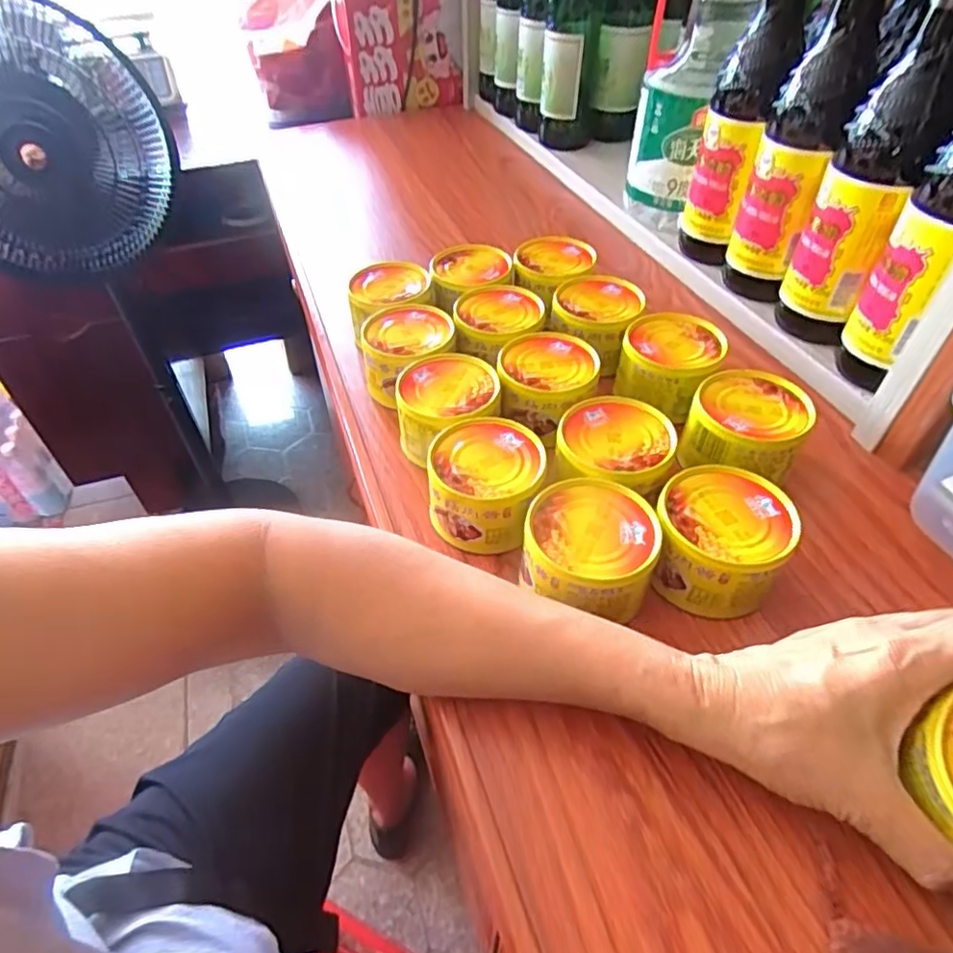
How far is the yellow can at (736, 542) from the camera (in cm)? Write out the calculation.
Endpoints: (721, 465), (721, 620)
Physical size ≈ 8.7 cm
Size in the image = 620 − 465 = 155 px
Focal length ≈ 610 px
Depth = focal length × physical size / size in the image = 610 × 8.7 / 155 = 34.2 cm
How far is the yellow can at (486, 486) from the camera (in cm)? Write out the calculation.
Endpoints: (486, 418), (486, 555)
Physical size ≈ 8.6 cm
Size in the image = 555 − 418 = 137 px
Depth = focal length × physical size / size in the image = 610 × 8.6 / 137 = 38.3 cm
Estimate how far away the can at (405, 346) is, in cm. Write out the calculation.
Endpoints: (395, 306), (395, 410)
Physical size ≈ 8.1 cm
Size in the image = 410 − 306 = 104 px
Depth = focal length × physical size / size in the image = 610 × 8.1 / 104 = 47.5 cm
